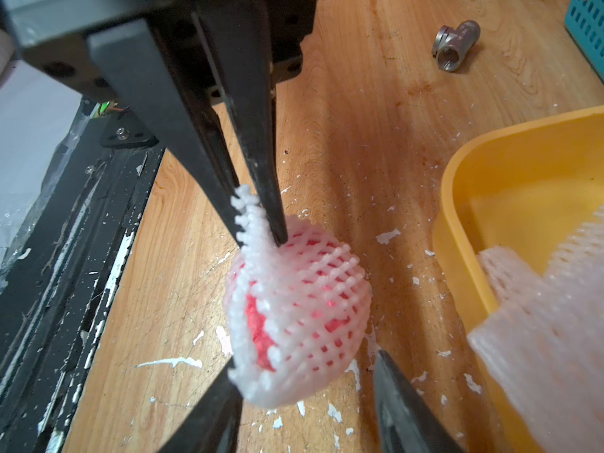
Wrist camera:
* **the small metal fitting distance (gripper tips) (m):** 0.332
